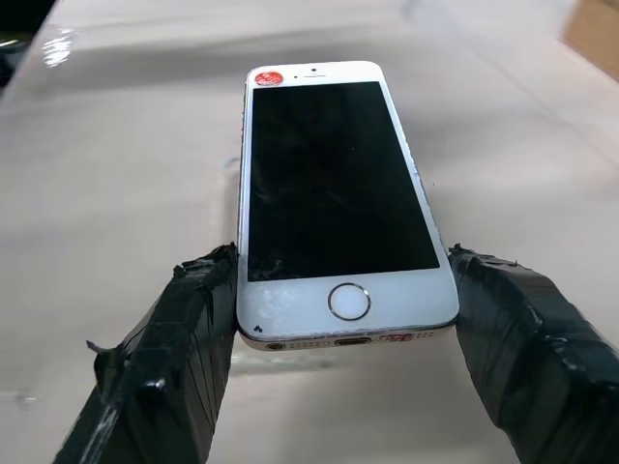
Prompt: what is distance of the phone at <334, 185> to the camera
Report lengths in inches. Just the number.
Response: 4.6

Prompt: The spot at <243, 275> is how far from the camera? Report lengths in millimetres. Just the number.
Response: 97

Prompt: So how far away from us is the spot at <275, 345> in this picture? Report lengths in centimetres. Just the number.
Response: 9.1

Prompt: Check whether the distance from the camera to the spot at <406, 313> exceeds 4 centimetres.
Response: yes

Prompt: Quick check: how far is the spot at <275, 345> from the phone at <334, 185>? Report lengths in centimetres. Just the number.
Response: 5.2

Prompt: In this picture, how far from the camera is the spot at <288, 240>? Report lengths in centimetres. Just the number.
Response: 10.4

